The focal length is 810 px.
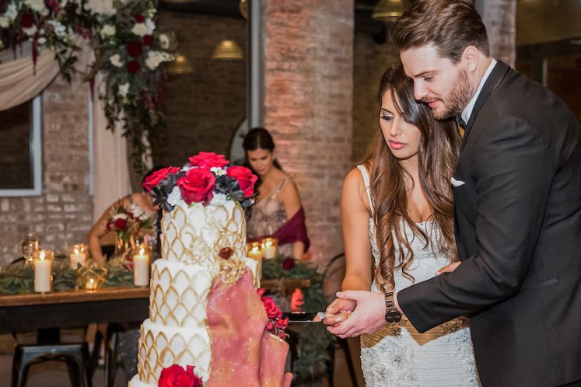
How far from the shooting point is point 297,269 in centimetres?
506

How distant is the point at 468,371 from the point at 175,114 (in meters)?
6.66

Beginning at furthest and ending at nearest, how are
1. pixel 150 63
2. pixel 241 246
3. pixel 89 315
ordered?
pixel 150 63
pixel 89 315
pixel 241 246

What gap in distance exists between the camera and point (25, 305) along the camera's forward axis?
4.30 meters

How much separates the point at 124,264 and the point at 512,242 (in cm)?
327

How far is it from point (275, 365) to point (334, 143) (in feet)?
20.1

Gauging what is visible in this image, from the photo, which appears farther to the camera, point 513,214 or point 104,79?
point 104,79

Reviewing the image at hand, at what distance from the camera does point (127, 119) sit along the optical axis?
714cm

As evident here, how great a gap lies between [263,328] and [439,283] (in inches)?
22.9

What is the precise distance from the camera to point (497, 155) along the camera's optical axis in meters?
2.06

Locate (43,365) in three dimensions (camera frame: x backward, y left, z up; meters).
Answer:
(-7.22, 2.17, -1.52)

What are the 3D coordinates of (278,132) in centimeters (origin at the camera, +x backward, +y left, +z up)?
(-777, 12, 58)

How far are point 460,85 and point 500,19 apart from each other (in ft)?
22.8

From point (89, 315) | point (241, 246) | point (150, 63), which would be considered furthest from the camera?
point (150, 63)

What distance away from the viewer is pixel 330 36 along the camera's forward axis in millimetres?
7939

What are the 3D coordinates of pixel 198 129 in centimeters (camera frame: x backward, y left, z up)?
(-887, 99, 69)

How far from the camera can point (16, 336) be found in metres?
7.52

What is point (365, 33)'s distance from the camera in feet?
28.5

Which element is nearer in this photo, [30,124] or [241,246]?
[241,246]

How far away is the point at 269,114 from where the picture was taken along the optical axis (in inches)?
305

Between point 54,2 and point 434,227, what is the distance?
15.5ft

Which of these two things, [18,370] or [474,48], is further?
[18,370]

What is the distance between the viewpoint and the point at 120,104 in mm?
7091
